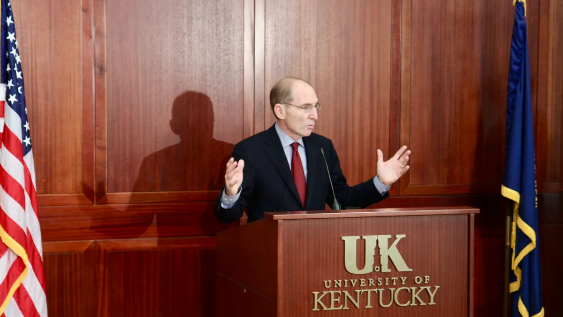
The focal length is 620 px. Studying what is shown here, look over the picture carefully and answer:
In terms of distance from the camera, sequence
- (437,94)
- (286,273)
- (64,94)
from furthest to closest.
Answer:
1. (437,94)
2. (64,94)
3. (286,273)

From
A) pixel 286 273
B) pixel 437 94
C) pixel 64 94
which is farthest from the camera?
pixel 437 94

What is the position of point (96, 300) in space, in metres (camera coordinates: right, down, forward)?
(-1.19, 0.91, 4.01)

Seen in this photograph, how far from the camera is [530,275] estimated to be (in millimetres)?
4441

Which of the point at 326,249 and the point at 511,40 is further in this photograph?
the point at 511,40

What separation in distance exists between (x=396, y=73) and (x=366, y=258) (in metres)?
2.32

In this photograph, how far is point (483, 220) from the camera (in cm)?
484

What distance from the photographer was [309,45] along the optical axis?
4.40 metres

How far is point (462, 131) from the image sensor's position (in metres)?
4.79

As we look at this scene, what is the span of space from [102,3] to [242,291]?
2118 millimetres

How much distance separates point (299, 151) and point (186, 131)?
38.3 inches

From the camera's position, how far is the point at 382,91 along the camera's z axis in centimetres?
459

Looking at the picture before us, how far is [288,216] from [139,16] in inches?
84.7

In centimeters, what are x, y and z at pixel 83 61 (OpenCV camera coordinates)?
(-125, -61, 392)

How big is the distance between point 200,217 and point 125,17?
1403 millimetres

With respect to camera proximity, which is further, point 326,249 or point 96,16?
point 96,16

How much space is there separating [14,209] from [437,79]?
307cm

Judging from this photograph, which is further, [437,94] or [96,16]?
[437,94]

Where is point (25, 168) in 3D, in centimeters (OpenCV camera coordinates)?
(-140, 5, 340)

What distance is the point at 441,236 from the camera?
107 inches

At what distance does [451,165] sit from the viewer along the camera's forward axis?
477 centimetres

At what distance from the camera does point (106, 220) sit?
4023mm

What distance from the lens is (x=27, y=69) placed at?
3.84 meters
